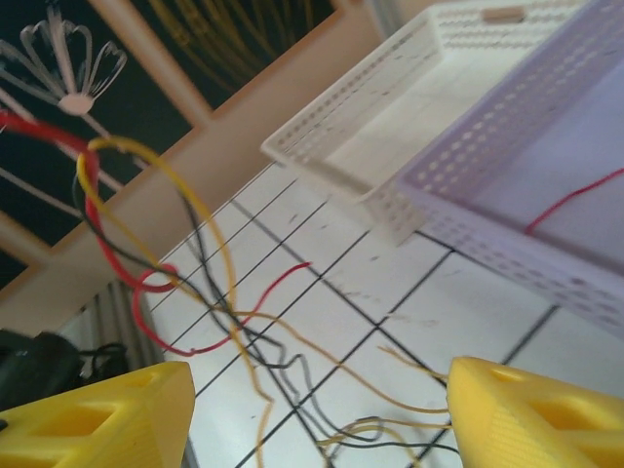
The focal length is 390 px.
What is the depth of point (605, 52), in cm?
38.5
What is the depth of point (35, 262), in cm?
61.6
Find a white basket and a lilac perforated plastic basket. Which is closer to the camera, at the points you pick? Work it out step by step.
White basket: pixel (352, 138), depth ≈ 58.1 cm
Lilac perforated plastic basket: pixel (542, 136), depth ≈ 38.4 cm
Compare the depths: 38.4 < 58.1
Closer to the camera: lilac perforated plastic basket
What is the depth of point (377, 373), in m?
0.31
